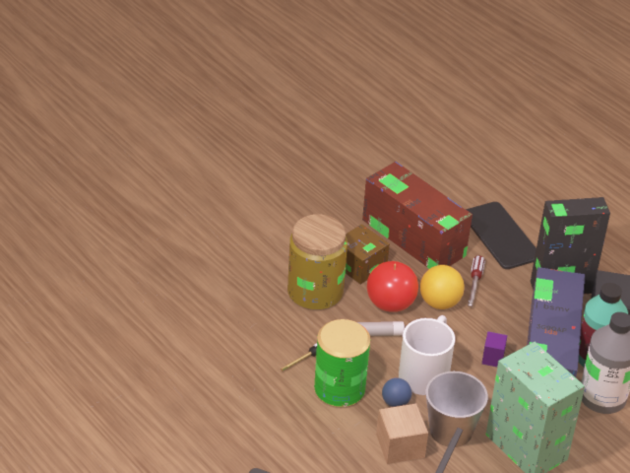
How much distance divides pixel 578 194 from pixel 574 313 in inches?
14.24

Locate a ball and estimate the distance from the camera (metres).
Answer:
[442, 287], 2.426 metres

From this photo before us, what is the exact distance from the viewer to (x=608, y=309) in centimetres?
232.1

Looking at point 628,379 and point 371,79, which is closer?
point 628,379

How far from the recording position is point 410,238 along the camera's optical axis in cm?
253.7

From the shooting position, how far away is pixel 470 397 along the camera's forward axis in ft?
7.478

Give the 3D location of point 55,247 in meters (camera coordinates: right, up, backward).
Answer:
(-0.405, -0.018, -2.533)

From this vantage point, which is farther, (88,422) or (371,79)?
(371,79)

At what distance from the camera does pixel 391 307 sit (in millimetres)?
2429

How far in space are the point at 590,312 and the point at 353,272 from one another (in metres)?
0.378

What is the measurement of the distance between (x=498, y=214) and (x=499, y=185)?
0.083m

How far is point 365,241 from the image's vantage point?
250.0 centimetres

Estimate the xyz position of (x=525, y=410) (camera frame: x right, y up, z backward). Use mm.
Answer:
(282, -233, -2179)

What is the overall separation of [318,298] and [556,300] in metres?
0.354

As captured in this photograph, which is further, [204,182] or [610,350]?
[204,182]

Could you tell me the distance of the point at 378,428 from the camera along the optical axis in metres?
2.259

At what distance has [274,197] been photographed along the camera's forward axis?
2.647 metres

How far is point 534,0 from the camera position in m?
3.110

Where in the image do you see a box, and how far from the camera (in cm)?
[416, 216], 249.9 cm
